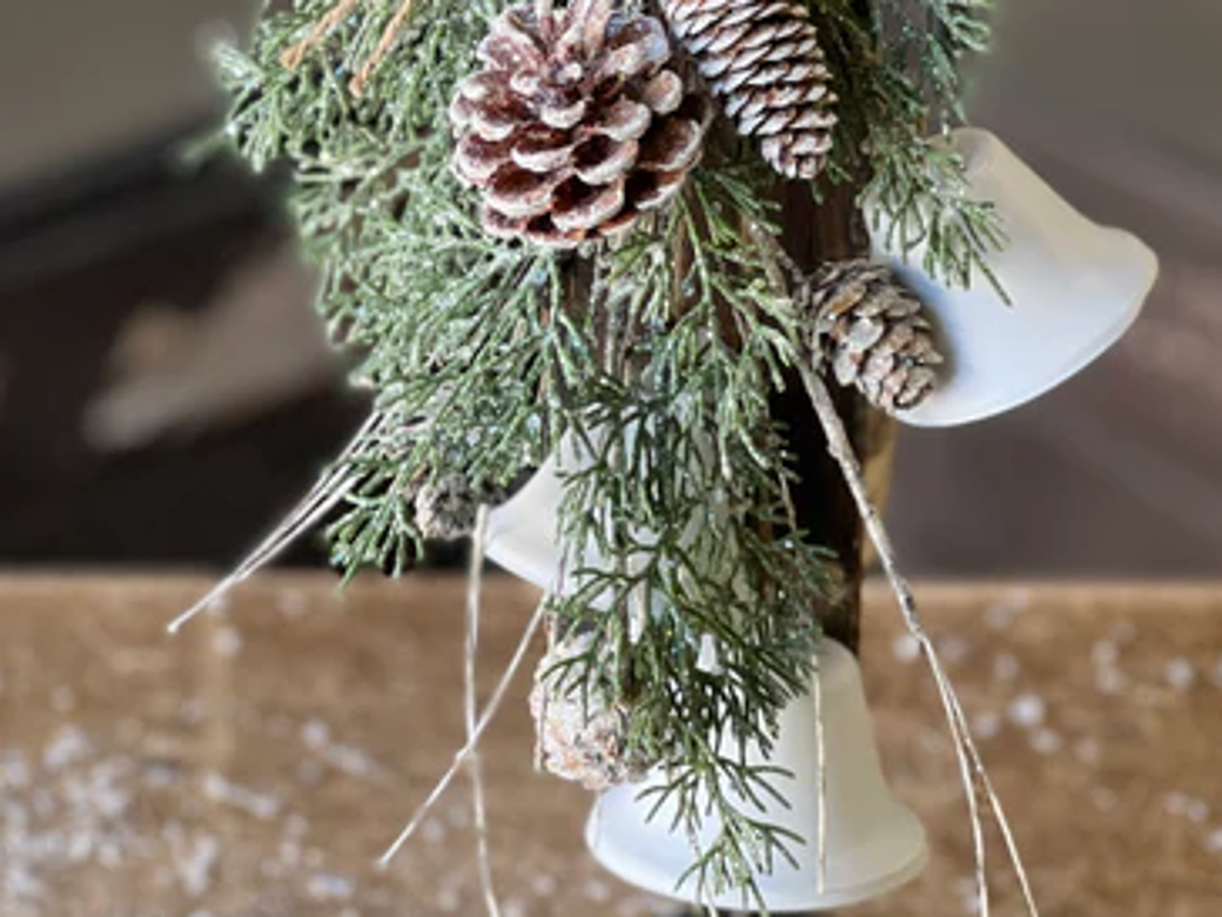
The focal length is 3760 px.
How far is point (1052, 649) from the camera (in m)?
1.09
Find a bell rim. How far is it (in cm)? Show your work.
Location: (767, 895)
Opposite edges: (599, 864), (918, 878)
Size in the image = √((918 − 599)² + (878 − 864)²) = 319 px
Physical size ≈ 7.3 cm
Distance from the camera = focal length × physical size ÷ size in the image = 3760 × 7.3 ÷ 319 = 86.0 cm
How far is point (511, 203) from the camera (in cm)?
74.7
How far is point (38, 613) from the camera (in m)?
1.12
